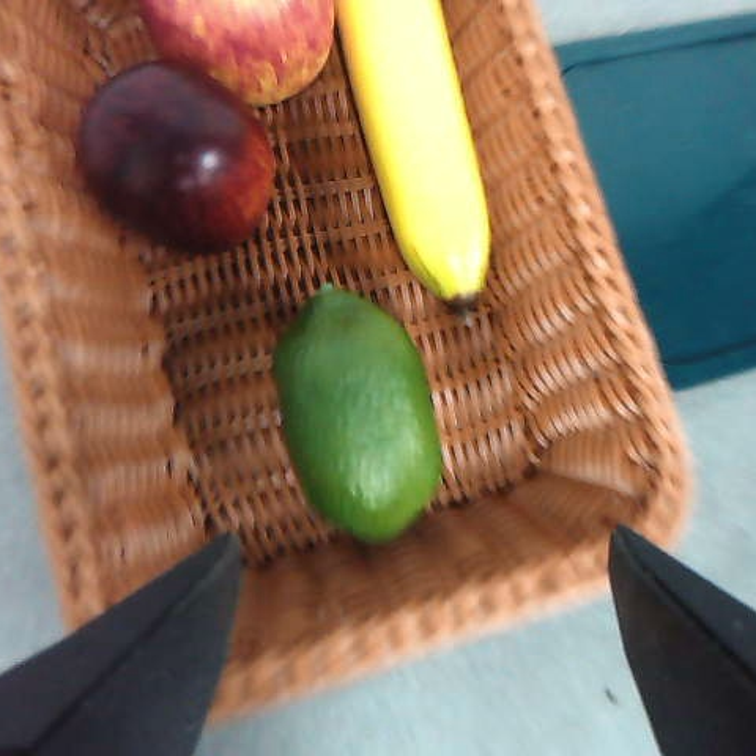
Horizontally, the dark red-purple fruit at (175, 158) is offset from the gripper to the left.
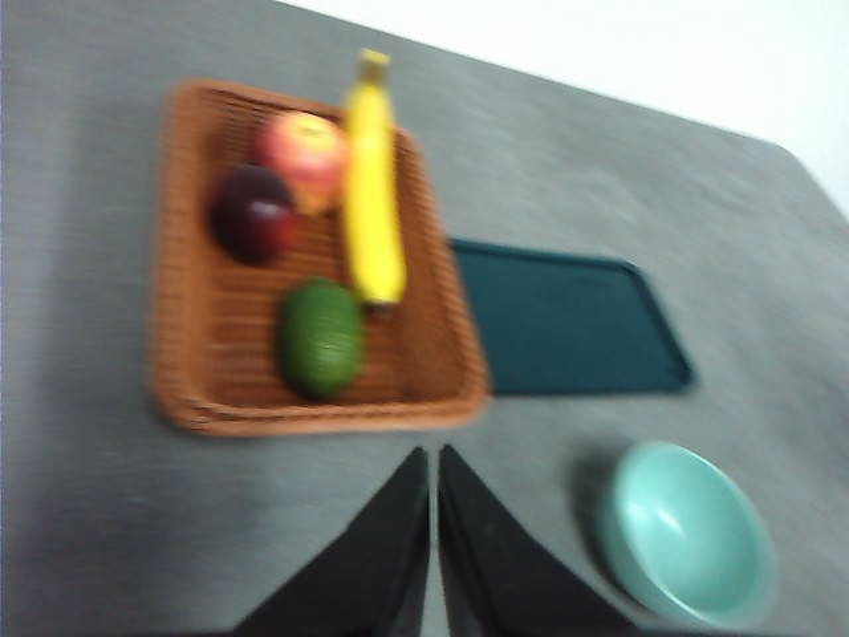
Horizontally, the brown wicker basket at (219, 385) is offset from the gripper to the left.
